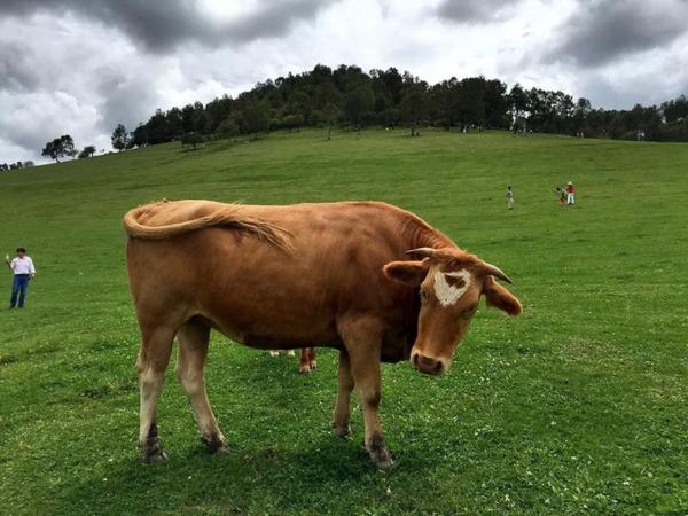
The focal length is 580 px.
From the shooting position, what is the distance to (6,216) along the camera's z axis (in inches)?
2643

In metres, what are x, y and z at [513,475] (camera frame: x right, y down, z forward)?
(2.08, 2.67, 7.19)

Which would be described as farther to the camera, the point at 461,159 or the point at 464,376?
the point at 461,159

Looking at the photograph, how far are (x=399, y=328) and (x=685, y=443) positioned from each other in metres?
4.14

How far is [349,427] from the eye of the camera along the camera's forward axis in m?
8.64

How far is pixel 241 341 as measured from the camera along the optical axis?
7.91m

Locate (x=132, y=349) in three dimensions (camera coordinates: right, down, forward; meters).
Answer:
(-5.08, 2.19, 14.05)

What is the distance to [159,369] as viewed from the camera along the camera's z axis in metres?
8.00

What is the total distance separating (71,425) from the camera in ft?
31.2

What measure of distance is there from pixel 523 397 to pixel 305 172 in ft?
222

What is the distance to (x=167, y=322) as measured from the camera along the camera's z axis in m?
7.83

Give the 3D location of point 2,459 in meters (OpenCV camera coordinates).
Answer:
(-4.95, 2.92, 8.48)

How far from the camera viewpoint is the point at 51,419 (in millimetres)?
9977

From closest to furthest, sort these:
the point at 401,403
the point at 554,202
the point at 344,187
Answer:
the point at 401,403, the point at 554,202, the point at 344,187

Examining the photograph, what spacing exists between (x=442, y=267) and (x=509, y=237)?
27978 mm

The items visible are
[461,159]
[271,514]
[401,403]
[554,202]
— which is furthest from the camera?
[461,159]

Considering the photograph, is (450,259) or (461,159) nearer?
(450,259)

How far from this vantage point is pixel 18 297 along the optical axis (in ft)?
89.7

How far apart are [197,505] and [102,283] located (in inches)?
1009

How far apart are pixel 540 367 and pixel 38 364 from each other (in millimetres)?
11030

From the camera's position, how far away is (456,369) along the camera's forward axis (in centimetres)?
1122

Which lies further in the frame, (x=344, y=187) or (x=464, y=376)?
(x=344, y=187)

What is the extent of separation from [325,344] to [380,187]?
5458cm
